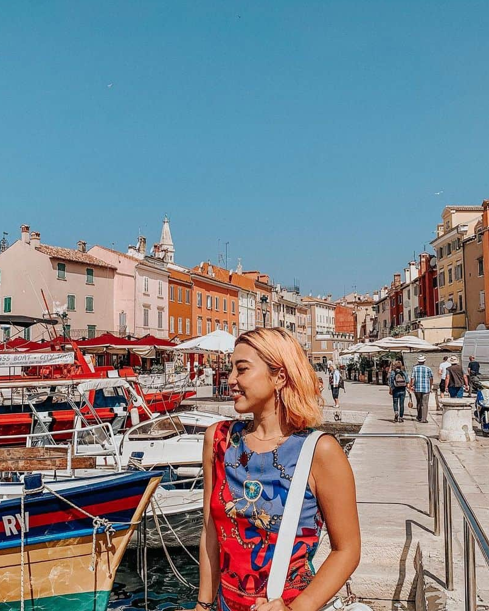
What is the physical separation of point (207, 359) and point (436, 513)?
49915mm

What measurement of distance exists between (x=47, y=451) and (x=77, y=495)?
291 cm

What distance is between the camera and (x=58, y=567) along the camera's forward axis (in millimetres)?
7389

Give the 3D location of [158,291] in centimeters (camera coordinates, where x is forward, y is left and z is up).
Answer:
(5505, 743, 115)

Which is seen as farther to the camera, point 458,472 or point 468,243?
point 468,243

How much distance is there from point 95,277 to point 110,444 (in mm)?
40003

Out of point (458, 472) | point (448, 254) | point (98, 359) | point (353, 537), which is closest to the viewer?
point (353, 537)

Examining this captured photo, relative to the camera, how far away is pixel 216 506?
2210 millimetres

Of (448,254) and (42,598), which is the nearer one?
(42,598)

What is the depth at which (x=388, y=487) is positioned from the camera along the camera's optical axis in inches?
341

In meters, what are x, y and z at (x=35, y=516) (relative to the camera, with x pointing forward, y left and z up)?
(7.25, 2.43, -2.45)

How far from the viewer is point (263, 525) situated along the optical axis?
209cm

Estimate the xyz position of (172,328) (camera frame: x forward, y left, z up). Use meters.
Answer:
(57.46, 6.51, -2.08)

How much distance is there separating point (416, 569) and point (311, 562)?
3.50 m

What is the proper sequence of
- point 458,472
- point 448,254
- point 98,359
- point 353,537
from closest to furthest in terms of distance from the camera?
point 353,537
point 458,472
point 98,359
point 448,254

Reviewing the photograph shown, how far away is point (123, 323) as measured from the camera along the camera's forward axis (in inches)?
2015

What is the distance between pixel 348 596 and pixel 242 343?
982 mm

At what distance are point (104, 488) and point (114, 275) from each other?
1766 inches

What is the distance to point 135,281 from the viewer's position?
51903 mm

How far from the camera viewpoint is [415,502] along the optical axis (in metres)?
7.49

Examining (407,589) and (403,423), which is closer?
(407,589)

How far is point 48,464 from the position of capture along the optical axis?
919cm

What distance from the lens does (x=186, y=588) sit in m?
8.99
